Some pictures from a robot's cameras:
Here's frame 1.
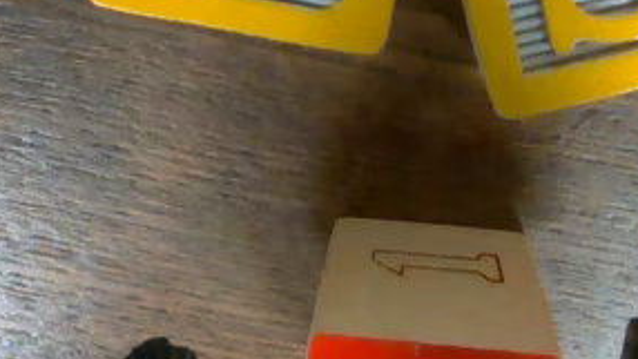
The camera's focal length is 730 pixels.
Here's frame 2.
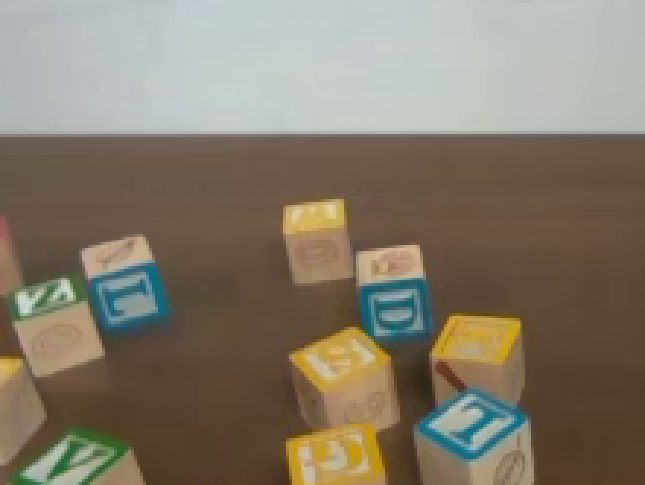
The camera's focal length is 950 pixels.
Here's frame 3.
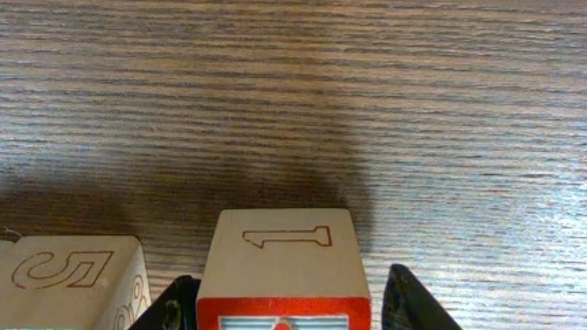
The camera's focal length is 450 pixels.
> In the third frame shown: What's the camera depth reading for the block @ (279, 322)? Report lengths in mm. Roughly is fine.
79 mm
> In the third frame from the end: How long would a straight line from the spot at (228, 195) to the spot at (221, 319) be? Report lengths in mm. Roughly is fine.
23 mm
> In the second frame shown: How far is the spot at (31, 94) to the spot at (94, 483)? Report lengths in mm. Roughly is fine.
437 mm
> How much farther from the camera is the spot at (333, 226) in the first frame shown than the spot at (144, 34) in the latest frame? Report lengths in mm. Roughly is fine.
23 mm
